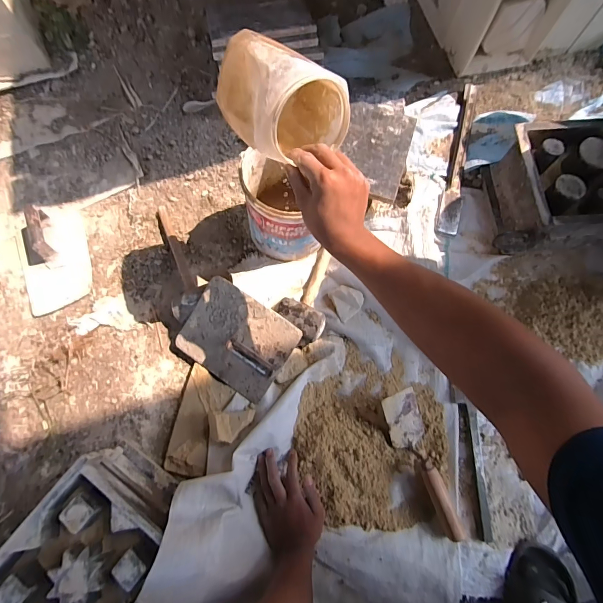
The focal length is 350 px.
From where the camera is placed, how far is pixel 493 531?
24.61 inches

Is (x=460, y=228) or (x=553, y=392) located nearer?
(x=553, y=392)

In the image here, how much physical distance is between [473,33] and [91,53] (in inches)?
38.84

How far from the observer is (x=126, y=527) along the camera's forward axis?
50.6 cm

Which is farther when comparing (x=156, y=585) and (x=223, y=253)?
(x=223, y=253)

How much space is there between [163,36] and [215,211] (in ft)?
1.919

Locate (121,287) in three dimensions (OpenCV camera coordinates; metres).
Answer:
(-0.391, -0.031, 0.756)

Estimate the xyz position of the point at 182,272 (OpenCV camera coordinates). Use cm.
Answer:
(-25.4, -6.2, 74.6)

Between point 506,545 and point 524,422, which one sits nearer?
point 524,422

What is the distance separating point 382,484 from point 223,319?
0.432 m

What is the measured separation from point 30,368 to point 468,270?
92.3 cm

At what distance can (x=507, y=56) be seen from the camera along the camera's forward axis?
34.74 inches

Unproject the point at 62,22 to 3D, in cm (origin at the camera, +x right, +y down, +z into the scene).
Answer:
(-64.6, -75.4, 94.0)

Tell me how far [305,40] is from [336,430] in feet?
2.917

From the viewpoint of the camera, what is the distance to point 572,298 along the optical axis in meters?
0.735

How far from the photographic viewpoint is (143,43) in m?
0.970

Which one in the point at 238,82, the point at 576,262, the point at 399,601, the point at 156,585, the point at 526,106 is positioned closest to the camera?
the point at 238,82

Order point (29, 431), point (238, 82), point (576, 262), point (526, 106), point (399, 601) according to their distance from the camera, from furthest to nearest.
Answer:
point (526, 106) → point (576, 262) → point (29, 431) → point (399, 601) → point (238, 82)

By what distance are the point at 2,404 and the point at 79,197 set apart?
0.476 meters

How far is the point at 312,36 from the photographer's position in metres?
0.835

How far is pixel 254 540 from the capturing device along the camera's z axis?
58.7 centimetres

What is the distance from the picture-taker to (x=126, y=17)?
99.6cm

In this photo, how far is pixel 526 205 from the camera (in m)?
0.750
